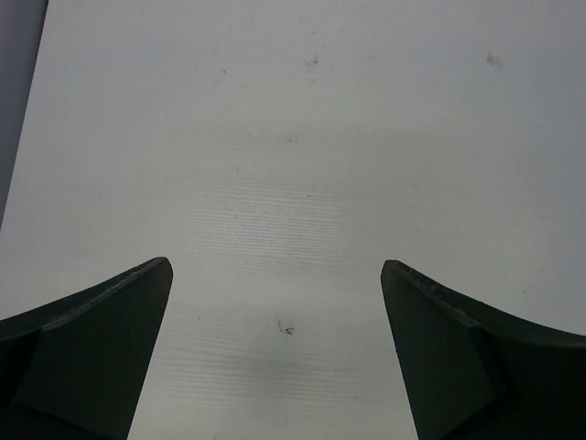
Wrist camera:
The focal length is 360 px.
[request] How far off is the spot at (385, 162) from whoever took this picture in inches? Reply in plain English.
[reply] The spot at (385, 162) appears at a camera distance of 14.1 inches.
[request] depth of the spot at (28, 370)
Use inches. Reply in plain English.
[reply] The camera sees the spot at (28, 370) at a depth of 2.7 inches.
[request] How far away from the viewer does the spot at (563, 315) sit in inches? Reply in plain English.
[reply] The spot at (563, 315) lies at roughly 13.4 inches from the camera.
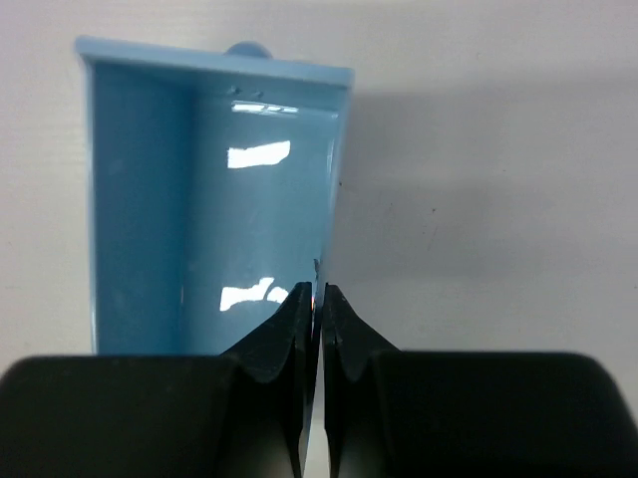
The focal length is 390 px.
[request] How far off is the spot at (478, 200) from whoever took this picture in inches? Reply in plain English.
[reply] The spot at (478, 200) appears at a camera distance of 7.2 inches.
[request] depth of the spot at (491, 119)
Use inches. Reply in plain English.
[reply] The camera sees the spot at (491, 119) at a depth of 6.9 inches.
[request] How far away from the viewer does the spot at (165, 176) sit in inches? Reply in plain English.
[reply] The spot at (165, 176) lies at roughly 6.5 inches from the camera.
